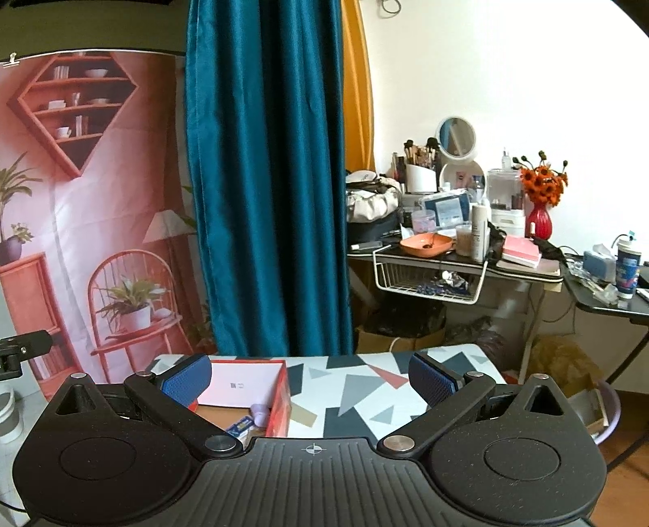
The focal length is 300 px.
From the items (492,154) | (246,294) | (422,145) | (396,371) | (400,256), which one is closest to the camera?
(396,371)

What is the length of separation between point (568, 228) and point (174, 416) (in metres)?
1.408

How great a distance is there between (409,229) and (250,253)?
23.34 inches

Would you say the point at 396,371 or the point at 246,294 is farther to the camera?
the point at 246,294

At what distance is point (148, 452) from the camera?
4.8 centimetres

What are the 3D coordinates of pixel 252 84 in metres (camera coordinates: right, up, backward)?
(-0.140, 0.487, -0.619)

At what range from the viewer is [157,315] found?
48.05 inches

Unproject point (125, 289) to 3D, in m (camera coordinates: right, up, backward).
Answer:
(-0.757, -0.024, -1.087)

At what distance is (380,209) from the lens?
96.6 cm

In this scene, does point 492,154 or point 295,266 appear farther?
point 492,154

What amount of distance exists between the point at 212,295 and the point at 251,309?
114 mm

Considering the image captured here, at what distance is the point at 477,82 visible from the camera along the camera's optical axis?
92.7 centimetres

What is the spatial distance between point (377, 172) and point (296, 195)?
67.0cm

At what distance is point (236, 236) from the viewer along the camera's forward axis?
76.2cm

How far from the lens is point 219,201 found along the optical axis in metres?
0.723

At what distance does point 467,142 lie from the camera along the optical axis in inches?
40.08

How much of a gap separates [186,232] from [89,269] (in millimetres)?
487

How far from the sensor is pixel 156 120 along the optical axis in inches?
41.77

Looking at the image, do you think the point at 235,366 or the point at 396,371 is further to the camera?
the point at 396,371

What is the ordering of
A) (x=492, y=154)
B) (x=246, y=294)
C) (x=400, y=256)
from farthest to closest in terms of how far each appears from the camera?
(x=492, y=154)
(x=400, y=256)
(x=246, y=294)

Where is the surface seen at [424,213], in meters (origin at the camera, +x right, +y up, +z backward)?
(0.405, 0.250, -1.005)

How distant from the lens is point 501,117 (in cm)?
92.7

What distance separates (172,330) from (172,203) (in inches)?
22.53
